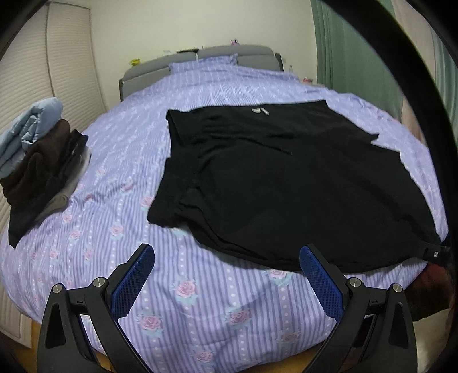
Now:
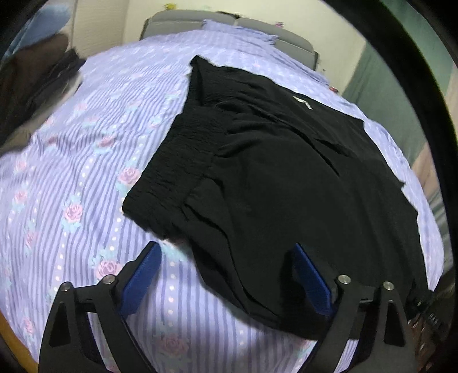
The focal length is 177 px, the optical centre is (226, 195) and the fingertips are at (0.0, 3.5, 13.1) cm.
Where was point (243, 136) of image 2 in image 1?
[207, 156]
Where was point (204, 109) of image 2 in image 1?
[182, 149]
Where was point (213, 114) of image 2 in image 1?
[188, 150]
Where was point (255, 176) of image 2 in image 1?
[216, 176]
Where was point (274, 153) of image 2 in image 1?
[227, 159]
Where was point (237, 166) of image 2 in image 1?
[207, 175]
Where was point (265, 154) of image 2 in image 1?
[222, 162]
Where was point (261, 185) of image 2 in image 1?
[220, 180]
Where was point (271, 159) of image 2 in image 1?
[225, 163]
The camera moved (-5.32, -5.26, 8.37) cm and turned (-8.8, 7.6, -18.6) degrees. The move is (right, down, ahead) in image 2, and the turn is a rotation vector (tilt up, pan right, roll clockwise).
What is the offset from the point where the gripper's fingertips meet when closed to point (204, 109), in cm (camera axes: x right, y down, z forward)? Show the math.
Same point in image 1: (182, 149)
Lens distortion: small
With the camera's turn undone = (182, 149) rotated by (8.8, -7.6, 18.6) degrees = (177, 99)
Shift in x = 177 - 204 = -27 px
Pixels from centre = 177 - 226 = -49 px
Depth = (focal length · move right - pixels from centre · move ahead) / shift = (177 · (-5.32) - (-49) · 8.37) / (-27) = (-941.64 - (-410.13)) / (-27) = -531.51 / (-27) = 19.7 cm
Right of the camera ≈ -2.7 cm
Down from the camera ≈ -10.5 cm
From the fingertips = (right, down, depth) - fingertips = (-2.7, -10.5, 19.7) - (0.0, 3.5, 13.1) = (-2.7, -14.0, 6.6) cm
Between the fingers? no
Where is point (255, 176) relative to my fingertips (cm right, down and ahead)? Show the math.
Same point in image 1: (216, 176)
Lens distortion: small
With the camera's turn undone = (216, 176) rotated by (8.8, -7.6, 18.6) degrees = (203, 142)
Shift in x = 203 - 255 = -52 px
Pixels from centre = 203 - 226 = -23 px
Depth = (focal length · move right - pixels from centre · move ahead) / shift = (177 · (-5.32) - (-23) · 8.37) / (-52) = (-941.64 - (-192.51)) / (-52) = -749.13 / (-52) = 14.4 cm
Right of the camera = (x - centre x) · depth / focal length = (255 - 226) · 14.4 / 177 = 2.4 cm
Down from the camera = (y - centre y) · depth / focal length = (176 - 195) · 14.4 / 177 = -1.5 cm
From the fingertips = (right, down, depth) - fingertips = (2.4, -1.5, 14.4) - (0.0, 3.5, 13.1) = (2.4, -5.0, 1.3) cm
Between the fingers? no
